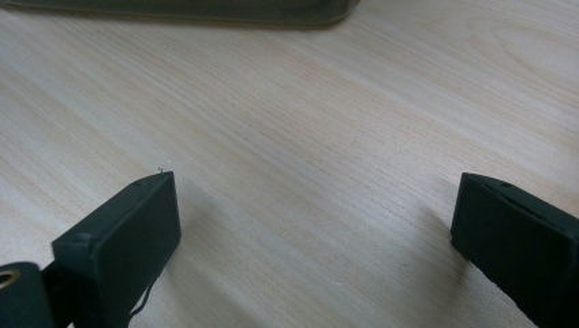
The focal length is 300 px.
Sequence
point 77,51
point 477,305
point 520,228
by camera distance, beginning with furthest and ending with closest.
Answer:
point 77,51, point 477,305, point 520,228

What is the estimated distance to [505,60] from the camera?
0.443 ft

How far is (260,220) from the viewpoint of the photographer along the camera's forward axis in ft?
0.333

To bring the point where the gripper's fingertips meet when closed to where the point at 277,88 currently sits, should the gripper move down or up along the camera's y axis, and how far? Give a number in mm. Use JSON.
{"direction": "up", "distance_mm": 39}

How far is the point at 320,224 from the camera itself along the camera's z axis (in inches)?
3.97

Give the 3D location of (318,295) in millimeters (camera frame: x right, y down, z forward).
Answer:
(9, 40, 91)

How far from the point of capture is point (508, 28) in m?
0.145

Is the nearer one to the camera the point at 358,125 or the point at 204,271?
the point at 204,271

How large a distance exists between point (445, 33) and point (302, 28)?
7.0cm

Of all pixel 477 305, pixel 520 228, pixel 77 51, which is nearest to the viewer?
pixel 520 228

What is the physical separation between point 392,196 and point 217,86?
8.4 centimetres

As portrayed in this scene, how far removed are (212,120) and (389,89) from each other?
0.076m

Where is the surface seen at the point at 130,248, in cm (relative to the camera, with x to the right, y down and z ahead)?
(-3.3, 1.8, 6.1)

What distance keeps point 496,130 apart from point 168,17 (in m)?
0.159

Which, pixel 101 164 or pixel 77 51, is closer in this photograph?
pixel 101 164

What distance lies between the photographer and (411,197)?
4.14 inches

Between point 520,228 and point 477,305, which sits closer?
point 520,228

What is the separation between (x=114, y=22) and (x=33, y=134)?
68mm

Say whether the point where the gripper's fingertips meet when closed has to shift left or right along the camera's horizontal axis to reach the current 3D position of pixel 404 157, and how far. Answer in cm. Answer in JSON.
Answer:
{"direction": "right", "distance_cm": 3.5}

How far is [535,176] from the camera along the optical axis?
0.357ft

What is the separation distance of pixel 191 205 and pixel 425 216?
0.081 meters

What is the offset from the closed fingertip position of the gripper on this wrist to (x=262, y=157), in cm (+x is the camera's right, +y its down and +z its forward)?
(-1.9, -0.9, 0.0)

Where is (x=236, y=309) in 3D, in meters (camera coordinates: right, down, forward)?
(-0.016, 0.044, 0.089)

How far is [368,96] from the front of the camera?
0.412ft

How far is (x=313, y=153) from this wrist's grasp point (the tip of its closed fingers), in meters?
0.010

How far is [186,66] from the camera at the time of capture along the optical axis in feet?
0.439

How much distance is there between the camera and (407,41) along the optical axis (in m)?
0.141
